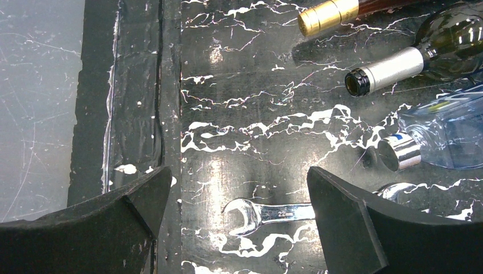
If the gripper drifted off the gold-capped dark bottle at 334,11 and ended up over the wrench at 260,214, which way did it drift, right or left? Left.
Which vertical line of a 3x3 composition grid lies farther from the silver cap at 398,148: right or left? Left.
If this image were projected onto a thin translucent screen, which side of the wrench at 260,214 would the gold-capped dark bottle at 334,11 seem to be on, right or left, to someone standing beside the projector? Right.
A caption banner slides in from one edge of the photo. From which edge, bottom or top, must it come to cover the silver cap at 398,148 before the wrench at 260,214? Top.
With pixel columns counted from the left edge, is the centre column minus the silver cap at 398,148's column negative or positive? Negative.
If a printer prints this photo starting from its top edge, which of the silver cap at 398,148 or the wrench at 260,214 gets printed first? The silver cap.
